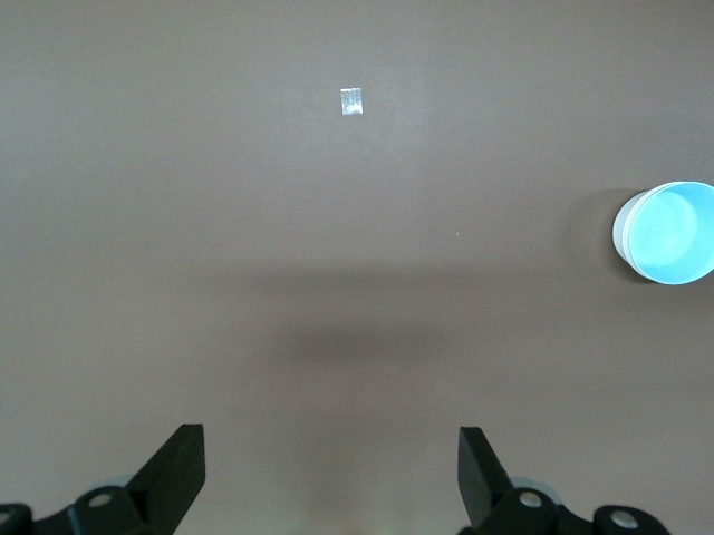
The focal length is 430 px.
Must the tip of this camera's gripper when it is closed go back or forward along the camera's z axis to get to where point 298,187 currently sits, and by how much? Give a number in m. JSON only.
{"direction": "forward", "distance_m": 0.379}

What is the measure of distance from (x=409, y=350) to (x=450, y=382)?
0.242 feet

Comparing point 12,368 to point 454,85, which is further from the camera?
point 12,368

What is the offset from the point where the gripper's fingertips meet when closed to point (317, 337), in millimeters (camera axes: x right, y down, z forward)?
(-48, 25, 421)

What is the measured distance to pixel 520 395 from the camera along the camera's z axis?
59.8 centimetres

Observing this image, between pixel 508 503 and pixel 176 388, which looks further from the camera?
pixel 176 388

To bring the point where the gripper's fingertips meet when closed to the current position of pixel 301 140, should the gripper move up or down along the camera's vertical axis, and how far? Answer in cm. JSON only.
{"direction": "up", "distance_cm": 22.4}

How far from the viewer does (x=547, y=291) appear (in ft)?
1.858

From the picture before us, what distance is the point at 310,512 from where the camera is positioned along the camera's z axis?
0.645 m

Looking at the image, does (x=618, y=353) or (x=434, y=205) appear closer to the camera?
(x=434, y=205)

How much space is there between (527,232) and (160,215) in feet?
1.545

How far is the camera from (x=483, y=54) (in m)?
0.507

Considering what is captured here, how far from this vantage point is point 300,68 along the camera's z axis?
514 millimetres

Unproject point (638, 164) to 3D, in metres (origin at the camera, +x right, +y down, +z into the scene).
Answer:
(0.344, -0.134, 0.530)

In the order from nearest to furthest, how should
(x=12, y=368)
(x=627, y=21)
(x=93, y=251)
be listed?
(x=627, y=21) → (x=93, y=251) → (x=12, y=368)

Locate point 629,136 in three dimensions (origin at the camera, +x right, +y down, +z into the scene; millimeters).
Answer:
(329, -166, 524)

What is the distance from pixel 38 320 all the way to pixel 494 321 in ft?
2.036

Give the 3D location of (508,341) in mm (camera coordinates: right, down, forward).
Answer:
(199, 93, 582)

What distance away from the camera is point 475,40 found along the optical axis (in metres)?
0.504

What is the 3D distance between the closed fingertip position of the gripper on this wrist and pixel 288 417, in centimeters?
47.9

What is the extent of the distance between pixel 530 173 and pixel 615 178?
4.19 inches

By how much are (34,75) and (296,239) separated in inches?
14.62

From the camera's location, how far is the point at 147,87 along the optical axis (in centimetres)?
52.1

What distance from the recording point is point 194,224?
1.822ft

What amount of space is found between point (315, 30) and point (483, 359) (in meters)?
0.467

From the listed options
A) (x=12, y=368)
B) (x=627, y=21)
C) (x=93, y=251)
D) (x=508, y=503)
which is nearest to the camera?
(x=508, y=503)

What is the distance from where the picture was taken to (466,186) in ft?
1.771
